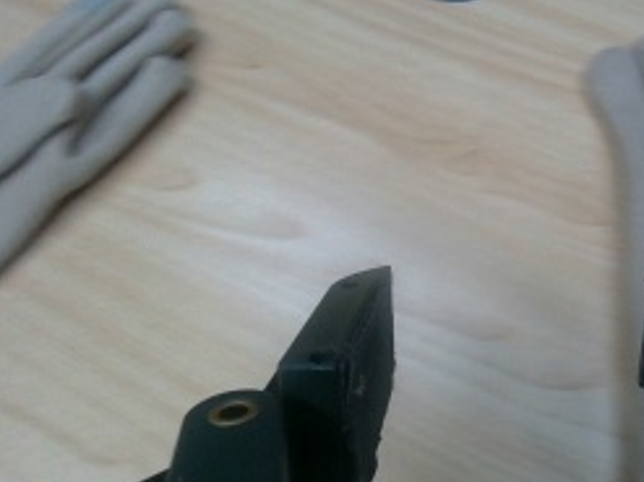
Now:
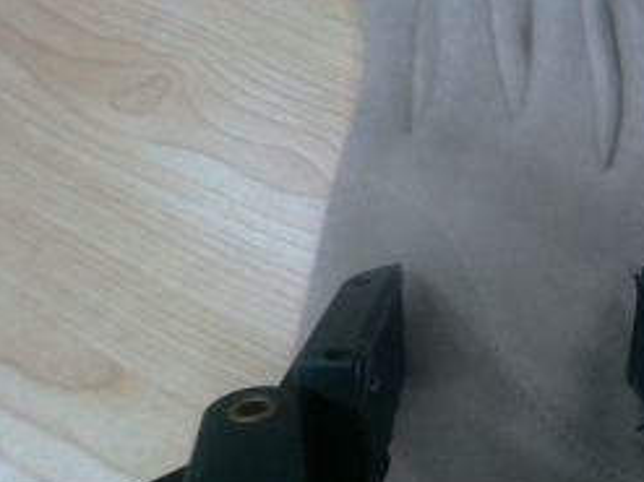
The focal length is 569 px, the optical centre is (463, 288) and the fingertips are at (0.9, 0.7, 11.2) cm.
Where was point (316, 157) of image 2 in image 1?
[588, 200]
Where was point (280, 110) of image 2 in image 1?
[556, 171]
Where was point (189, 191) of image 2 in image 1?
[513, 222]
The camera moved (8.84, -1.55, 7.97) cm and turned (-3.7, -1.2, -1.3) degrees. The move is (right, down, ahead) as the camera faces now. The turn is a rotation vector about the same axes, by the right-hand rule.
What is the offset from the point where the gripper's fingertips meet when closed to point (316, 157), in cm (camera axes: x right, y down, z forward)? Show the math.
Match in image 1: (588, 200)
Lens distortion: small
Without the rotation = (588, 200) rotated by (3.7, 1.2, 1.3) degrees = (605, 164)
Disparity in x = 605 - 316 = 289 px
Pixels from centre = 605 - 463 = 142 px
Depth = (focal length × move right - pixels from centre × move ahead) / disparity = (569 × 8.84 - 142 × 7.97) / 289 = (5029.96 - 1131.74) / 289 = 3898.22 / 289 = 13.5 cm
Right of the camera = (x - centre x) × depth / focal length = (316 - 463) × 13.5 / 569 = -3.5 cm
Down from the camera = (y - centre y) × depth / focal length = (157 - 288) × 13.5 / 569 = -3.1 cm
Offset = (right, down, depth) - fingertips = (-3.5, -3.1, 13.5) - (0.9, 0.7, 11.2) = (-4.4, -3.8, 2.3) cm
Between the fingers? no
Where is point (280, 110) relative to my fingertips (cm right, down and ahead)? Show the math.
Match in image 1: (556, 171)
Lens distortion: small
Without the rotation = (556, 171) rotated by (3.7, 1.2, 1.3) degrees = (573, 134)
Disparity in x = 573 - 280 = 293 px
Pixels from centre = 573 - 463 = 110 px
Depth = (focal length × move right - pixels from centre × move ahead) / disparity = (569 × 8.84 - 110 × 7.97) / 293 = (5029.96 - 876.7) / 293 = 4153.26 / 293 = 14.2 cm
Right of the camera = (x - centre x) × depth / focal length = (280 - 463) × 14.2 / 569 = -4.6 cm
Down from the camera = (y - centre y) × depth / focal length = (110 - 288) × 14.2 / 569 = -4.4 cm
Offset = (right, down, depth) - fingertips = (-4.6, -4.4, 14.2) - (0.9, 0.7, 11.2) = (-5.5, -5.1, 3.0) cm
Between the fingers? no
